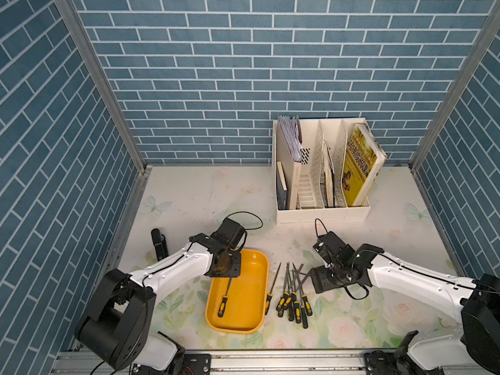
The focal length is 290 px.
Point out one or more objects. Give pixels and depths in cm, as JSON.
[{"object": "file tool in pile five", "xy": [303, 314], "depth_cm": 83.7}, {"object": "white file organizer rack", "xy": [324, 173], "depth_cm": 93.4}, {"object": "yellow book in rack", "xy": [365, 159], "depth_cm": 94.1}, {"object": "black book in rack", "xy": [283, 196], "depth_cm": 93.3}]
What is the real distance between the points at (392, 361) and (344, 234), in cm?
39.4
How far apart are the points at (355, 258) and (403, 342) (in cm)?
26.3
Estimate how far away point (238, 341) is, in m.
0.799
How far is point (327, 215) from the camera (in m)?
1.020
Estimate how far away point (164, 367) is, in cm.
62.1
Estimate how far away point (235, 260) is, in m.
0.810
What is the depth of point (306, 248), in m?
0.992
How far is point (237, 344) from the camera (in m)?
0.795
